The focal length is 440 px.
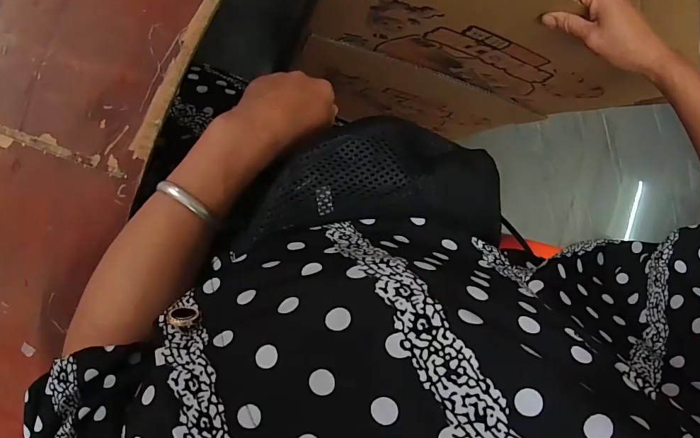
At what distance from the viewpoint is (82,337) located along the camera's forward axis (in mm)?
256

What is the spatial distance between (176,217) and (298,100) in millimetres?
136

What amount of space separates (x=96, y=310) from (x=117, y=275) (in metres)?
0.030

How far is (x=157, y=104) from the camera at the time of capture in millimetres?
314

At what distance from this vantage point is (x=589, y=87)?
1.647 feet

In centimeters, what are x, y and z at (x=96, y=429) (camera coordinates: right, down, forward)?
(-15.5, 12.0, 20.8)

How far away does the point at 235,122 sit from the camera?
0.313 m

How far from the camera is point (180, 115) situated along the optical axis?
38.1cm

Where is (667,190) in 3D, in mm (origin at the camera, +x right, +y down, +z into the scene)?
(1175, -138, 1320)

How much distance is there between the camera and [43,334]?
0.300 meters

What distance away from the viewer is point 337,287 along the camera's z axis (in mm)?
194

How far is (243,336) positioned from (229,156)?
0.154m

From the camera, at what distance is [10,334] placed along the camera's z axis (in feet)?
0.957

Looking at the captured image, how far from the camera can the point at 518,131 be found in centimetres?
114.0

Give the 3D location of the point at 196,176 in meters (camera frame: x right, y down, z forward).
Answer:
(-0.108, -0.031, 0.295)

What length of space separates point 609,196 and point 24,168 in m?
1.465
